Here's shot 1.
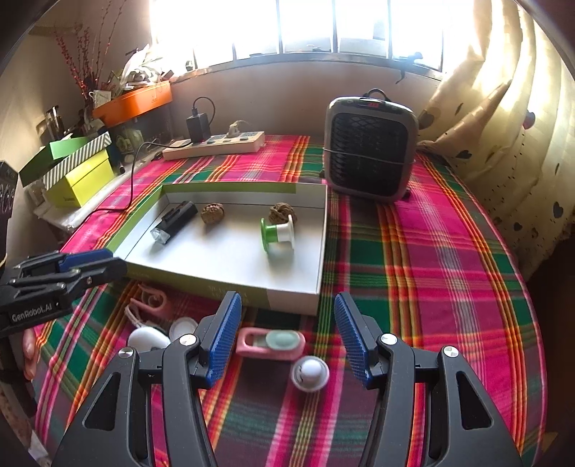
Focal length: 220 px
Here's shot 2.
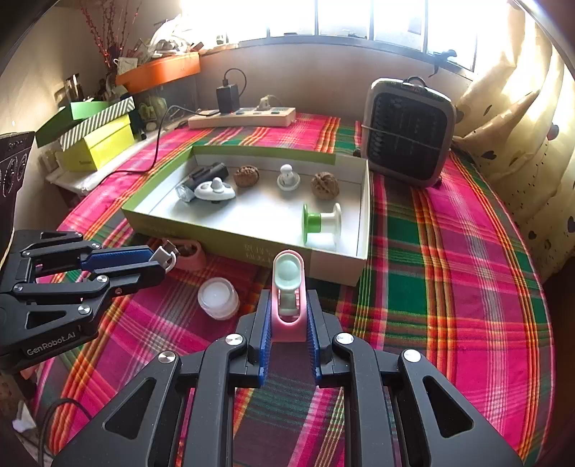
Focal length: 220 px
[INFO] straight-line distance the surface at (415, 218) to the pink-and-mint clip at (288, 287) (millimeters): 185
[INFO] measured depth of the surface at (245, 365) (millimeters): 70
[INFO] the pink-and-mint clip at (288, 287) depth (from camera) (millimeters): 111
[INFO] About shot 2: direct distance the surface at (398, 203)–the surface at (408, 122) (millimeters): 101
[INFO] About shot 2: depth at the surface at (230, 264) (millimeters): 182
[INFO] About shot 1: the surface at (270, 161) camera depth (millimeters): 397
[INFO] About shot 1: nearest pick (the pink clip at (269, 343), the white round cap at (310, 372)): white round cap
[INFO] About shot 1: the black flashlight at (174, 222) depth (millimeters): 249
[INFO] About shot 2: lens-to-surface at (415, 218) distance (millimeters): 217
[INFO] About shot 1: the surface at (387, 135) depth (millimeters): 214
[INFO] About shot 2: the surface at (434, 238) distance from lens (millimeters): 196
